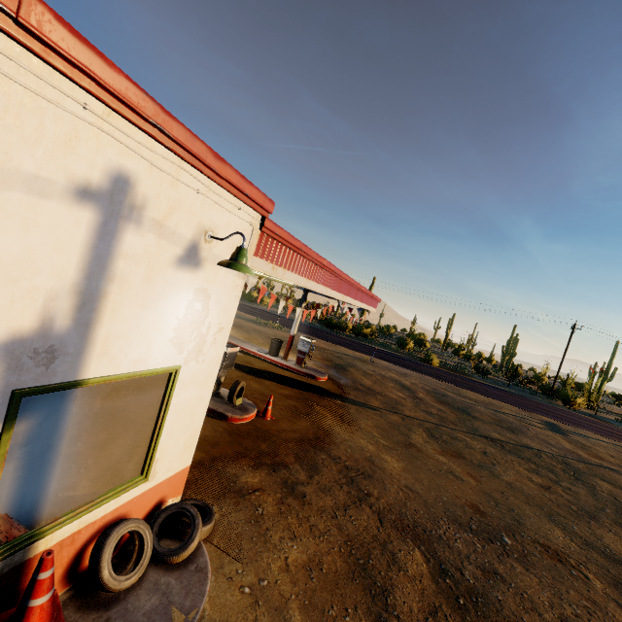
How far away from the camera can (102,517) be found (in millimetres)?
3562

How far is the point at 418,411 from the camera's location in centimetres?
1470

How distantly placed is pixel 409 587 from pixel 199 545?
3277 mm

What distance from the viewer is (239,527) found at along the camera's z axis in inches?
197

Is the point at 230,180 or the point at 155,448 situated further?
the point at 155,448

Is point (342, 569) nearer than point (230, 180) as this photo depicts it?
No

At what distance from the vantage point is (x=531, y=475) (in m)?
10.7

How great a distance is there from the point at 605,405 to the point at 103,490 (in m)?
59.0

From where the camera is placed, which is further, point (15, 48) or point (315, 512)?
point (315, 512)

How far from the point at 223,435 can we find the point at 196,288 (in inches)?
198

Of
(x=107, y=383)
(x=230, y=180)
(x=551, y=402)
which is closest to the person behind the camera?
(x=107, y=383)

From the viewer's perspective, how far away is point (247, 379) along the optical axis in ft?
40.2

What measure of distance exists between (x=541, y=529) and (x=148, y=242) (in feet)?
34.0

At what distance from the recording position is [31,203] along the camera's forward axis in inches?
83.6

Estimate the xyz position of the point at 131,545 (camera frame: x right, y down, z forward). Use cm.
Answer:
(-239, 313, 414)

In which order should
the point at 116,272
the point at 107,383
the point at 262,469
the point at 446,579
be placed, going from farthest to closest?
the point at 262,469
the point at 446,579
the point at 107,383
the point at 116,272

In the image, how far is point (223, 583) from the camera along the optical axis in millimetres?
4031

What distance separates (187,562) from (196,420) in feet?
5.87

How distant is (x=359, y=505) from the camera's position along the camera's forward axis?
6473mm

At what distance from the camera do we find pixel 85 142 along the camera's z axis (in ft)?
7.55

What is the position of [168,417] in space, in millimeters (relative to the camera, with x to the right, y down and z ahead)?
(-1871, 1398, 4086)

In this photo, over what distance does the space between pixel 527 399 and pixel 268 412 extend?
1061 inches

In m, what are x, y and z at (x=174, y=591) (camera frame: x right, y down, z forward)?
(-1.65, 3.38, 3.75)
